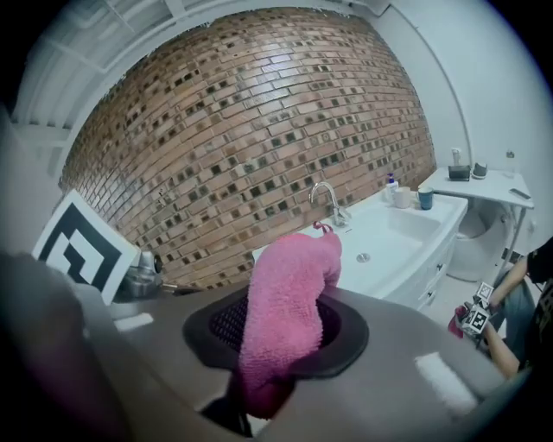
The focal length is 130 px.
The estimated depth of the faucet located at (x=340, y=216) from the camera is 631 mm.
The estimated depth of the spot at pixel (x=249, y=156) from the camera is 582 mm.
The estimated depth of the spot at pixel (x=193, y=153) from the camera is 539 mm.
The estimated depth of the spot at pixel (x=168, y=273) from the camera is 687 mm.
